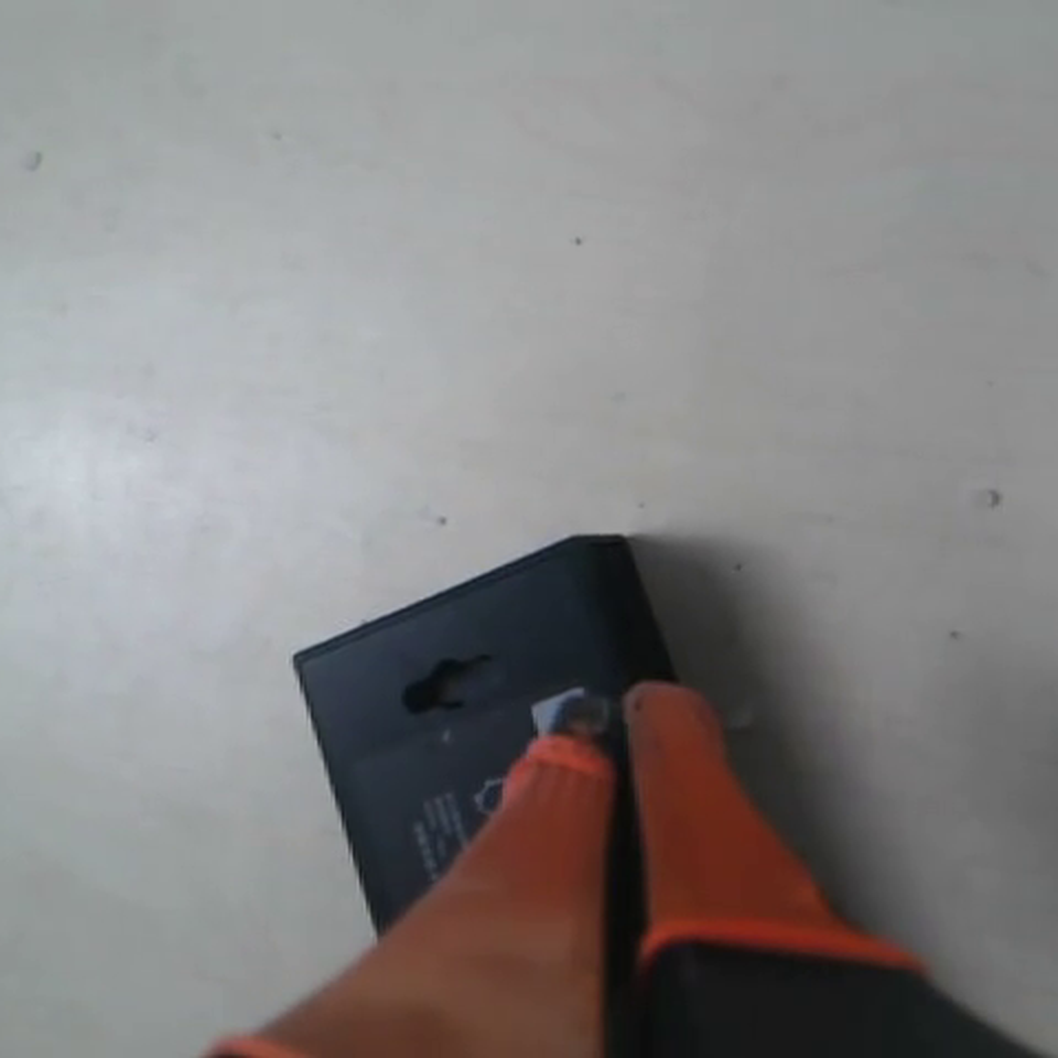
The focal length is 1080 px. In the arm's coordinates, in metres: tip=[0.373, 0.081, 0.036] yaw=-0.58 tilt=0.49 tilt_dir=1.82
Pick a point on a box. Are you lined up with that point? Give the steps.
Box: pixel (461, 706)
Going straight down, the gripper lands at: (749, 678)
Gap right in the image ≈ -0.037 m
Gap up in the image ≈ -0.003 m
Image right, in the arm's axes = (cos(yaw), sin(yaw)) = (cos(-0.58), sin(-0.58)) = (0.836, -0.548)
Image up, in the arm's axes = (-sin(yaw), cos(yaw)) = (0.548, 0.836)
Move = gap right × image right + gap up × image up = -0.037 × (0.836, -0.548) + (-0.003) × (0.548, 0.836) = (-0.033, 0.018) m
Target = tip + move = (0.373, 0.081) + (-0.033, 0.018) = (0.340, 0.099) m
Length of the move = √((-0.033)² + 0.018²) = 0.038 m
Lined up (within 0.02 m)? 0.038 ≥ 0.02, so no
